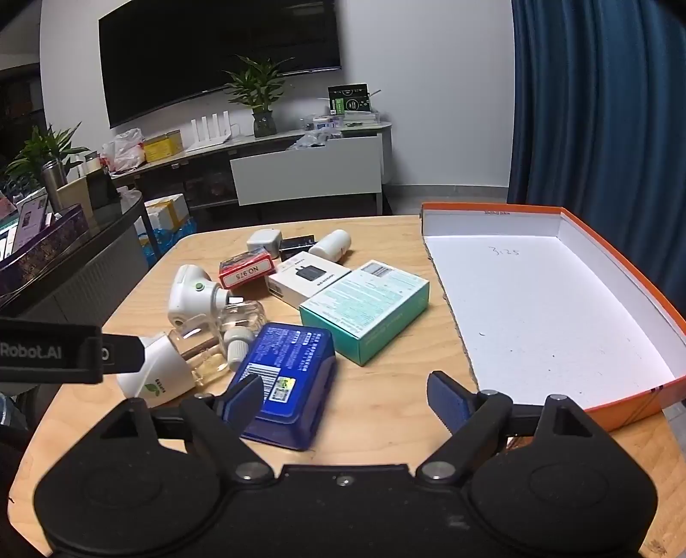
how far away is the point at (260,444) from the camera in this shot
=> 196 mm
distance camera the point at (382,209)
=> 1358 mm
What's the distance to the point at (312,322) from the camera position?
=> 264 mm
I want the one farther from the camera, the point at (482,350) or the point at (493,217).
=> the point at (493,217)
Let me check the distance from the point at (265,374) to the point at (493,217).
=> 351 mm
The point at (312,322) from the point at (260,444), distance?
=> 109 mm
